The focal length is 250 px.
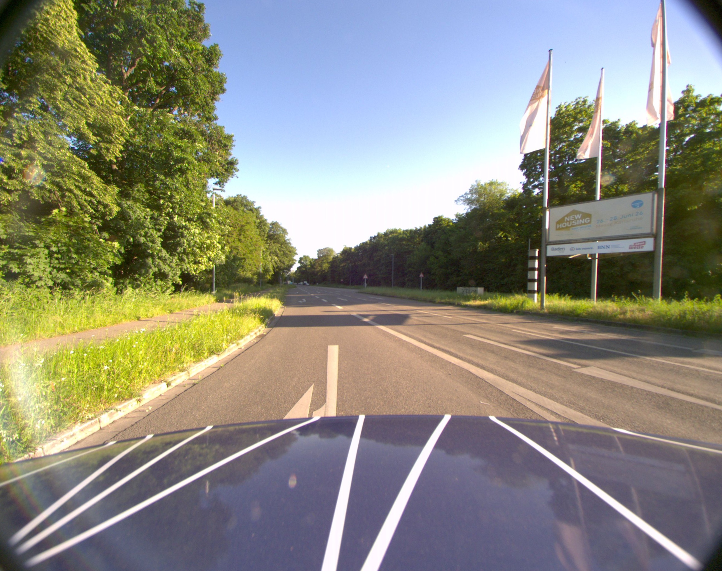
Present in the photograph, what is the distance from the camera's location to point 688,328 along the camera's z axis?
6748 mm

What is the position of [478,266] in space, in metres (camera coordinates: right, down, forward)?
(17.84, -3.31, 38.79)

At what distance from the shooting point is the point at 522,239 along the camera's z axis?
1301 inches

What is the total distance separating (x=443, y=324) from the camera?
386 inches

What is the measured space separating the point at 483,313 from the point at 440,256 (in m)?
34.3

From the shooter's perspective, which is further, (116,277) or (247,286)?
(247,286)

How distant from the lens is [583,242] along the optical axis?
33.3 feet

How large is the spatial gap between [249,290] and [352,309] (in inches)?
995

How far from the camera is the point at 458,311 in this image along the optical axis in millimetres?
13844

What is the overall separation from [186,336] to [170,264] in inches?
401

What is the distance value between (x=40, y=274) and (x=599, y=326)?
19.2 meters

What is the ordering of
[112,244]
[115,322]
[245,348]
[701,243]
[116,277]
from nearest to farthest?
[245,348]
[115,322]
[112,244]
[116,277]
[701,243]

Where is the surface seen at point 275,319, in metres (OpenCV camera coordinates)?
(-4.08, 1.47, 11.88)

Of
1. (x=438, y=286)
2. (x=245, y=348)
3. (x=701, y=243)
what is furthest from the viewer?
(x=438, y=286)

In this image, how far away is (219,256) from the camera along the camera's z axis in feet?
59.9

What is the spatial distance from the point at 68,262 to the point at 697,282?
39033 millimetres

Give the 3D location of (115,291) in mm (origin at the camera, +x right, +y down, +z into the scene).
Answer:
(-11794, 162, 12097)

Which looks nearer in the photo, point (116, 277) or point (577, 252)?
point (577, 252)

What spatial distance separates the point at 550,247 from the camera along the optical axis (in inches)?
435

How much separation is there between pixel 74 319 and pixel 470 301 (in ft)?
62.2

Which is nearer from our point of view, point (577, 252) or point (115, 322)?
point (115, 322)

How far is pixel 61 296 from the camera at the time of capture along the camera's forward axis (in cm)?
934

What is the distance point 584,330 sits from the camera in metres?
8.14
